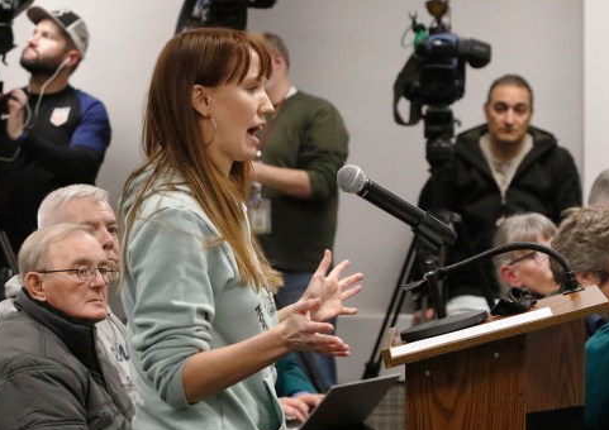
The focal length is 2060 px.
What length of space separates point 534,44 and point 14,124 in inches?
114

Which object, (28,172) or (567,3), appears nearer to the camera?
(28,172)

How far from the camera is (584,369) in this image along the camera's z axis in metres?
2.98

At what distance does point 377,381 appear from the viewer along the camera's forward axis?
4.92m

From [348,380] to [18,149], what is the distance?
7.17ft

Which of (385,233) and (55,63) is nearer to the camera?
(55,63)

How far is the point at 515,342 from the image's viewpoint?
2.83 m

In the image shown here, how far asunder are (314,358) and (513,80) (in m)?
1.75

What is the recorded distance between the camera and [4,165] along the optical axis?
7.16 metres

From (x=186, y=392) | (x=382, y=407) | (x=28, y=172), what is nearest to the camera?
(x=186, y=392)

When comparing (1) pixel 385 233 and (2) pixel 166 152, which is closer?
(2) pixel 166 152

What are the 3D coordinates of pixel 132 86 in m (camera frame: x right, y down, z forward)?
(-0.67, -0.50, 7.96)

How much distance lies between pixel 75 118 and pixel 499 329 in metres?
4.77

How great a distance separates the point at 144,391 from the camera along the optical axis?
284cm

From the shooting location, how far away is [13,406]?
3.85 meters

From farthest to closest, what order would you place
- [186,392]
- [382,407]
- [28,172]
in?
[382,407], [28,172], [186,392]

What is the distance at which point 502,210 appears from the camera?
7.52 m

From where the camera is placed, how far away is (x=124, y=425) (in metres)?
4.24

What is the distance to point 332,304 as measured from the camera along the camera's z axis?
8.90ft

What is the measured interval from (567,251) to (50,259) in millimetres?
1104

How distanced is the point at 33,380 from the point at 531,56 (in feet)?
17.9

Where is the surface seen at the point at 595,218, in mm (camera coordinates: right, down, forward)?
(628, 7, 4450)

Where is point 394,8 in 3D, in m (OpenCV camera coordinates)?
(0.40, -0.92, 9.13)
